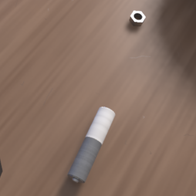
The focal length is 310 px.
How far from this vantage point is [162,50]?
21.4cm

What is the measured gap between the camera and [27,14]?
21.3cm

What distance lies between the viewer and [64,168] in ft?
0.56

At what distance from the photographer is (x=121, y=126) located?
18.6 centimetres

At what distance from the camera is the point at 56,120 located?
18.3cm

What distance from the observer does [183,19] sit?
228 millimetres

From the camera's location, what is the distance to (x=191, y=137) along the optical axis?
18.8 centimetres

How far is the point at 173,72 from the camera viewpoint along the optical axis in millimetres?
207
